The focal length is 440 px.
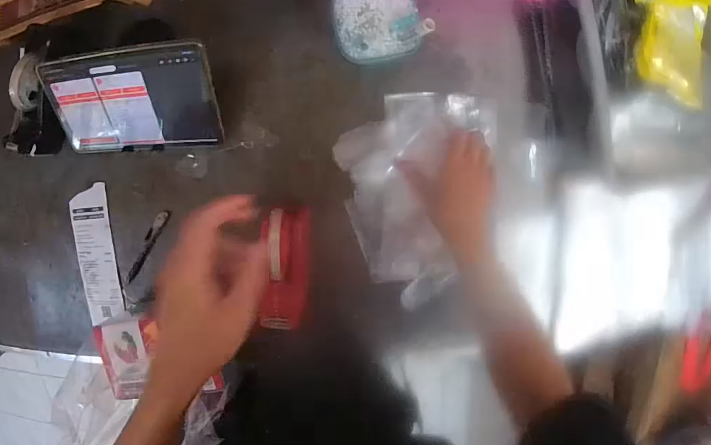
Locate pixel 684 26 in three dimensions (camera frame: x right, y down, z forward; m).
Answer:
(0.475, -0.275, 0.449)

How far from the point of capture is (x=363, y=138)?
1.884 ft

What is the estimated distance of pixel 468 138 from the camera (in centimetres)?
55.9

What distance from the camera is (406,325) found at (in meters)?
0.594

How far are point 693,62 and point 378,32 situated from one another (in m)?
0.472

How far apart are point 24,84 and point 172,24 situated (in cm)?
23.6

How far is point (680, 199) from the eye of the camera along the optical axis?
547mm

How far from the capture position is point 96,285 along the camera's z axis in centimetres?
62.2

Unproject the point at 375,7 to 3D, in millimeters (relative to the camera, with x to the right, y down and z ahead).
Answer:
(24, -250, 466)

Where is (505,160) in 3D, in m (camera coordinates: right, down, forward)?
(0.210, -0.085, 0.584)

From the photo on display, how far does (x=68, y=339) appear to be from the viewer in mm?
641

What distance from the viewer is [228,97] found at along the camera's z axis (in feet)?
1.892

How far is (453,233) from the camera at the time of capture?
1.922 ft

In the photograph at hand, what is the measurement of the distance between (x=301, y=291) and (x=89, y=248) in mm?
355

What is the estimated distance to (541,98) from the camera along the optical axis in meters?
0.562
